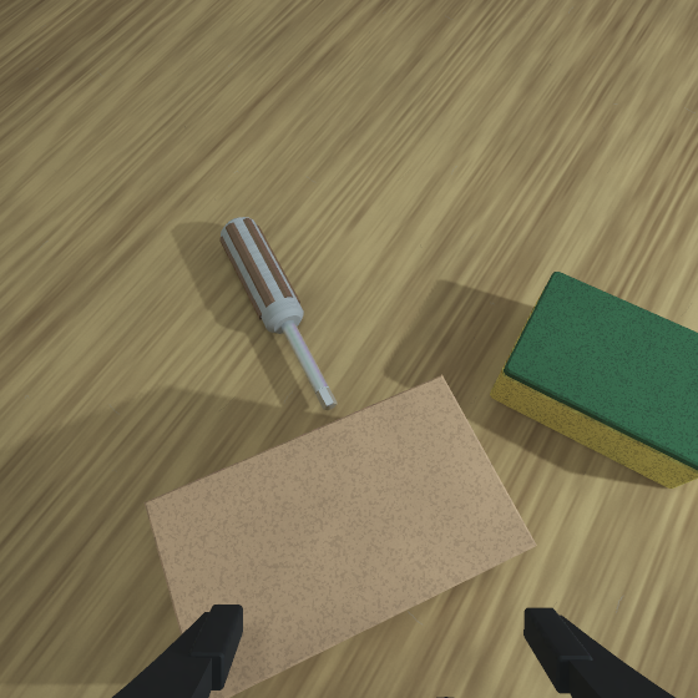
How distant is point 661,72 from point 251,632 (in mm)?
437

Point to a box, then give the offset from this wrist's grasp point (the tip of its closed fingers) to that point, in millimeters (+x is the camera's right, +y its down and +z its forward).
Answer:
[337,530], offset (-12, -1, 63)

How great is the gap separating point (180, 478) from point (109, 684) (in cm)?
9.2

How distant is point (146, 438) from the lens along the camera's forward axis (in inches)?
11.54

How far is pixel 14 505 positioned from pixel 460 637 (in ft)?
0.731

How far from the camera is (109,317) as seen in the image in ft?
1.063

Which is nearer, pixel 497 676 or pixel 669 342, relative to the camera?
pixel 497 676

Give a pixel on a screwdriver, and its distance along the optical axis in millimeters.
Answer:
(272, 294), 302 millimeters

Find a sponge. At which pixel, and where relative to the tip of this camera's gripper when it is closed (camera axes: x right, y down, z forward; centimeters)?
(608, 379), offset (11.1, -5.0, 12.7)

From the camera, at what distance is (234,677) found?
0.585 ft

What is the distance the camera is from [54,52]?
0.420 metres

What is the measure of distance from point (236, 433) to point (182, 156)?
0.196 m

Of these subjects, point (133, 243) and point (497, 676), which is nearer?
point (497, 676)

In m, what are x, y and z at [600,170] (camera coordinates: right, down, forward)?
(0.161, -0.114, 0.362)

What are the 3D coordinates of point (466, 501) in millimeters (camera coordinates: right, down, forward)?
(42, 54, 200)

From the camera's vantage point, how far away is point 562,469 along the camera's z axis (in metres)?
0.282

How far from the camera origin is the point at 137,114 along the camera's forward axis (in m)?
0.392

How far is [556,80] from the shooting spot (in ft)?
1.302

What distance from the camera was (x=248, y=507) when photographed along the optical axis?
20.0 centimetres

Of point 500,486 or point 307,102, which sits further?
point 307,102
